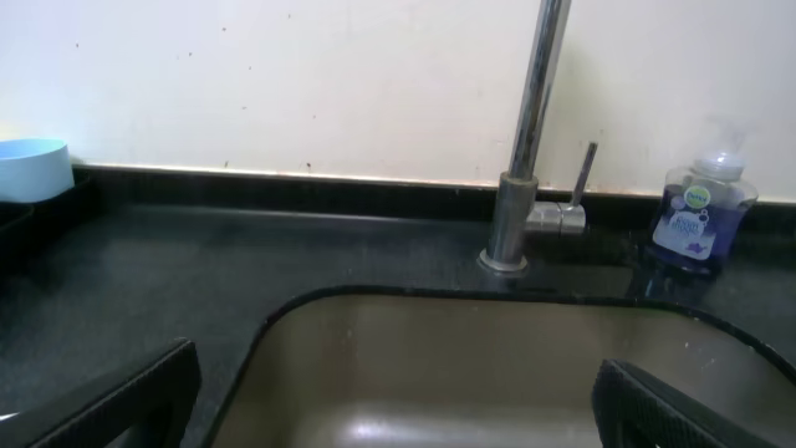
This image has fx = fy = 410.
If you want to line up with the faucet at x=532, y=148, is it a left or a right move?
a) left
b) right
b) right
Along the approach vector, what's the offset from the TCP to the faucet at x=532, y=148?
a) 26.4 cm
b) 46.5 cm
a) 26.4 cm
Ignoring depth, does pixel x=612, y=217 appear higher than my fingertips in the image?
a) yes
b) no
a) yes
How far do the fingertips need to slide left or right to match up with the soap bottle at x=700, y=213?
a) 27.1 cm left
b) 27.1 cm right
b) 27.1 cm right
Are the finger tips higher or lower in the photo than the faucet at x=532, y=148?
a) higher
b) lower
b) lower
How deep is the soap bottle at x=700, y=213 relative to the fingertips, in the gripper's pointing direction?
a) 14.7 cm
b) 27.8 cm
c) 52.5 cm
b) 27.8 cm
